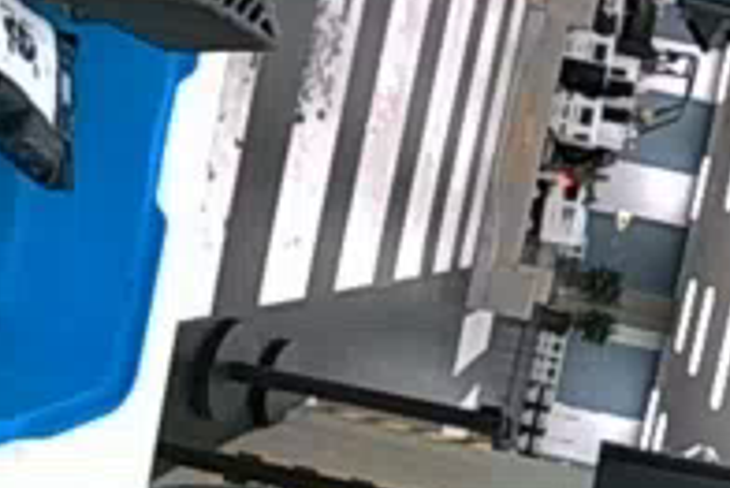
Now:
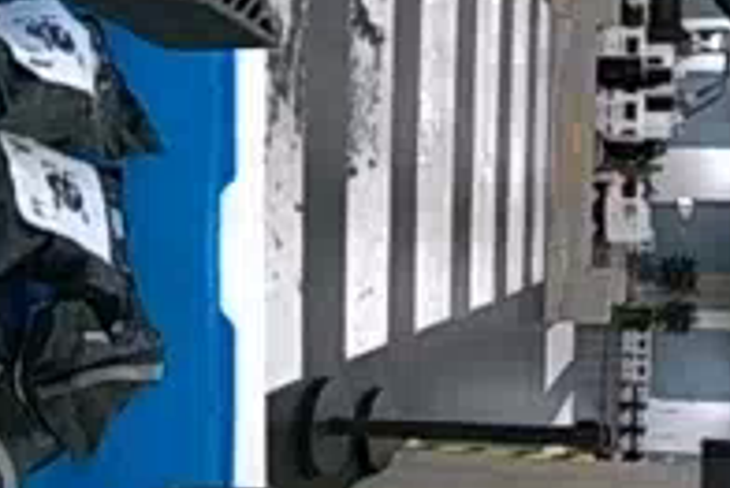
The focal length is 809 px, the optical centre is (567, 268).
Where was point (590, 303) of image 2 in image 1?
[513, 297]
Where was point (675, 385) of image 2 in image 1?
[582, 393]
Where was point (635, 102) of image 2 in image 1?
[592, 108]
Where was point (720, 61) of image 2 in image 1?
[682, 85]
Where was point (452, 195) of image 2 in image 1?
[396, 163]
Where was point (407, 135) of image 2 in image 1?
[362, 94]
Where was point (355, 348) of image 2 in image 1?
[271, 296]
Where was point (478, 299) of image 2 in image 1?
[403, 272]
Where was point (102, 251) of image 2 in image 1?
[46, 109]
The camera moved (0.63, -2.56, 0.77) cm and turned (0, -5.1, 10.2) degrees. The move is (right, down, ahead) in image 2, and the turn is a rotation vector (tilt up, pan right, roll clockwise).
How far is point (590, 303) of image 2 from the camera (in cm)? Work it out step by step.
In image 1: (513, 297)
Lens distortion: small
Corrected for the turn = (513, 297) rotated by (0, 5.1, -10.2) degrees = (591, 300)
Parallax in y = 300 − 303 = -3 px, too small to triangulate
Depth by eye ≈ 746.7 cm
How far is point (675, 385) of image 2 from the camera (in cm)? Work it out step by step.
In image 1: (582, 393)
Lens distortion: small
Corrected for the turn = (582, 393) rotated by (0, 5.1, -10.2) degrees = (676, 383)
Parallax in y = 383 − 385 = -2 px, too small to triangulate
Depth by eye ≈ 1156.0 cm
